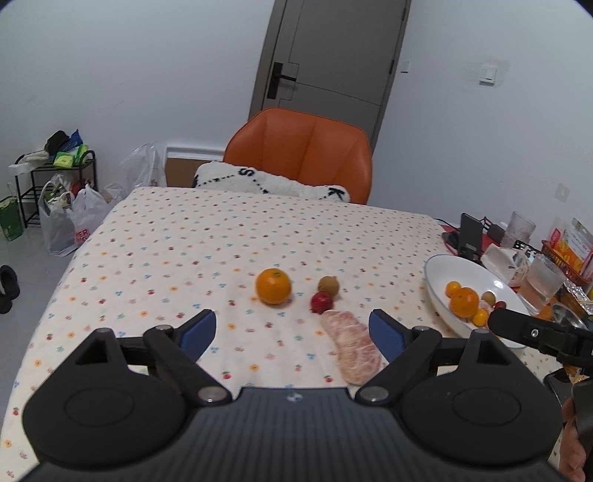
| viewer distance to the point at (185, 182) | 1580 millimeters. |
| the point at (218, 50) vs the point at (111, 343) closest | The point at (111, 343). |
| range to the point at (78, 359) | 64 millimeters. |
